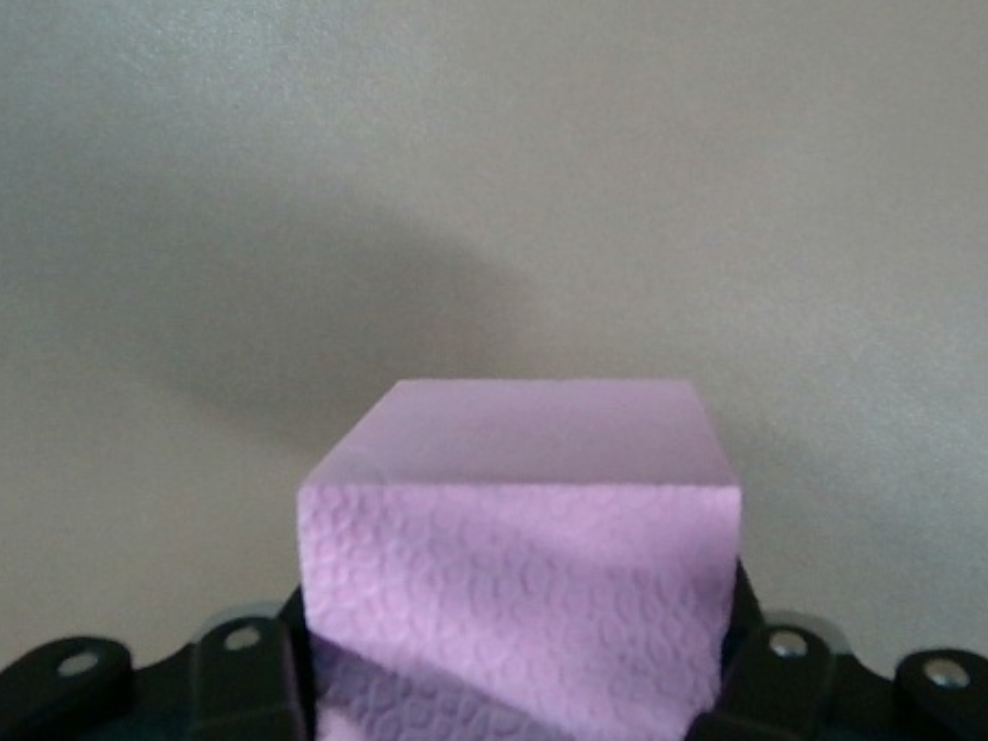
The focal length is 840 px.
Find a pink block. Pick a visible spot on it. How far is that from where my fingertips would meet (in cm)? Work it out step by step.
Where the fingertips would meet: pixel (536, 586), depth ≈ 16.4 cm
Pink block: pixel (518, 542), depth ≈ 11.6 cm
Ahead = object depth - fingertip depth = 11.6 - 16.4 = -4.8 cm
Right of the fingertips ≈ 0.1 cm
Down from the fingertips ≈ -2.5 cm
Total distance = √(ahead² + right² + down²) = √((-4.8)² + 0.1² + (-2.5)²) = 5.4 cm
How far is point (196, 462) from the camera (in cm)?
25.8
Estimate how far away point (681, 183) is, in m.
0.260
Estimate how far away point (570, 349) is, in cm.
26.2
